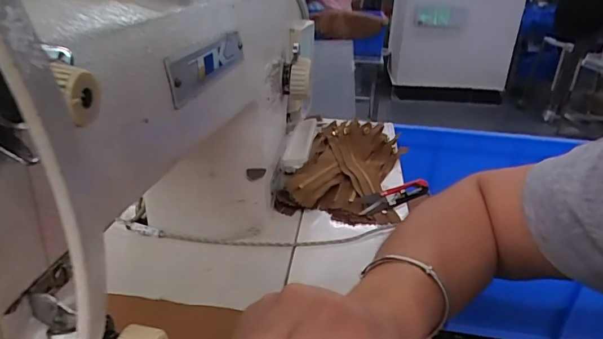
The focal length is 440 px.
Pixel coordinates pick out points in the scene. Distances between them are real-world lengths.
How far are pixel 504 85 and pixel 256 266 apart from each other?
260.8 centimetres

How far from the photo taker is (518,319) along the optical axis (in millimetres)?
614

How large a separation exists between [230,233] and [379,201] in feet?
0.530

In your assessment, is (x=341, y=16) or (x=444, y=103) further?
(x=444, y=103)

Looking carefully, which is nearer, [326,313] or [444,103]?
[326,313]

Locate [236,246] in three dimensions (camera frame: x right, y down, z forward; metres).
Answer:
(-0.059, 0.070, 0.396)

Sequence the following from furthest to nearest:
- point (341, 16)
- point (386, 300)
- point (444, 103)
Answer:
point (444, 103) > point (341, 16) > point (386, 300)

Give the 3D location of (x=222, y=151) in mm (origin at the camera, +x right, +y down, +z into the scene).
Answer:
(-63, -15, 348)

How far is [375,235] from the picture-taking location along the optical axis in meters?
0.421

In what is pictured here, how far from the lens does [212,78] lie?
0.782 feet

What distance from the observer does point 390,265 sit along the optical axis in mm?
292

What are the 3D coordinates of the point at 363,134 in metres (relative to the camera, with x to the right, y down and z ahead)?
(0.081, -0.045, 0.567)

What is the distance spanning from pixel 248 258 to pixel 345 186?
0.507ft

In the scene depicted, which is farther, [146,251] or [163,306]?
[146,251]

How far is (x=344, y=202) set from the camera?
18.19 inches

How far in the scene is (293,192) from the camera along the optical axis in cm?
45.4

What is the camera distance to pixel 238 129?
0.337 m

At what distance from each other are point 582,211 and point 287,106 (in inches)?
11.50

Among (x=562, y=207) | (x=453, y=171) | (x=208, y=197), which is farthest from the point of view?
(x=453, y=171)

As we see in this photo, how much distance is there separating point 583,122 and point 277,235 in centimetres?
256.6

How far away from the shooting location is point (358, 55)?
211.8 centimetres

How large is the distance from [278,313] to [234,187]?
203 millimetres

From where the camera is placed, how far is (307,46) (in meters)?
0.505
